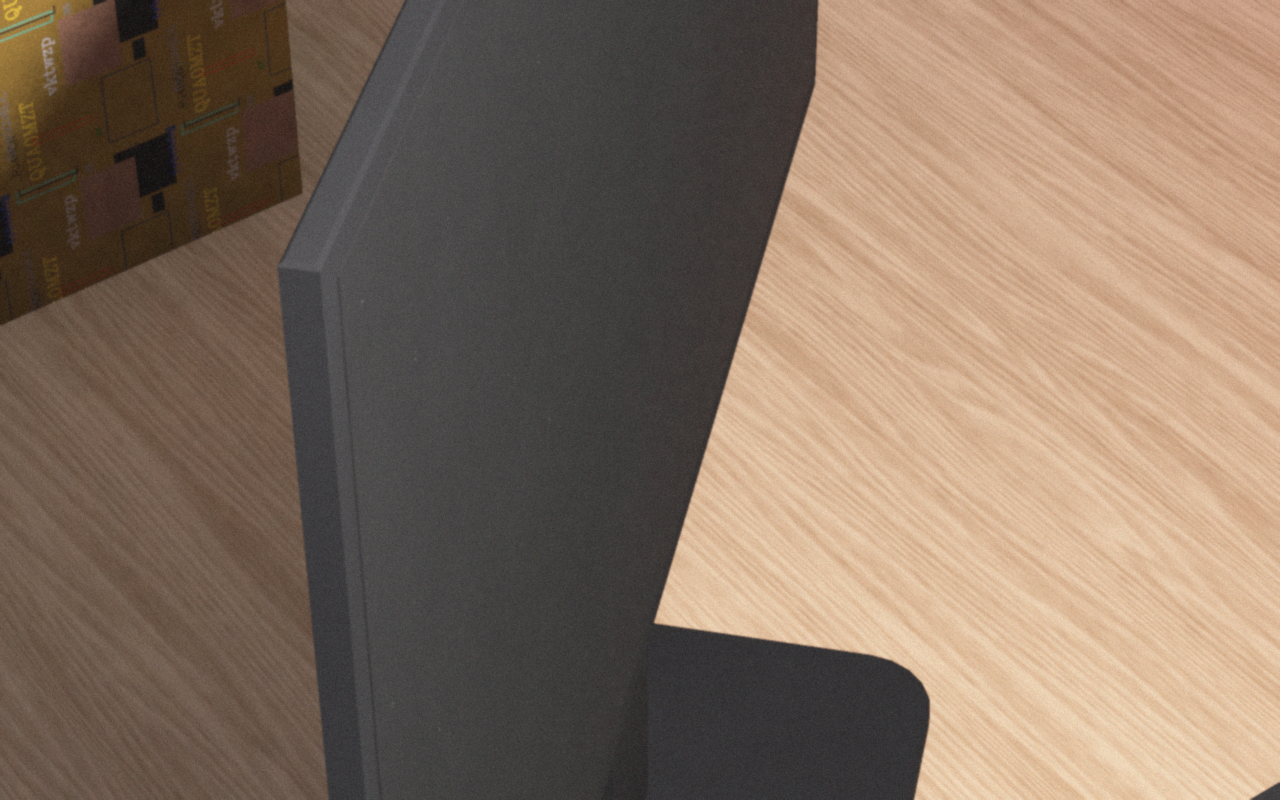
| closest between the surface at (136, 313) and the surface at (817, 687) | The surface at (817, 687). |
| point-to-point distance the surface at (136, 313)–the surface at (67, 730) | 9.3in. |
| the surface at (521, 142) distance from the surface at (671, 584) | 20.0in. |
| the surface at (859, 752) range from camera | 45.6in. |
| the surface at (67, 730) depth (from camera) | 46.5in. |
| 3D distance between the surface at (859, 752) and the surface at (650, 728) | 2.9in. |
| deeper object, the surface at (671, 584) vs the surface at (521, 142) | The surface at (671, 584). |
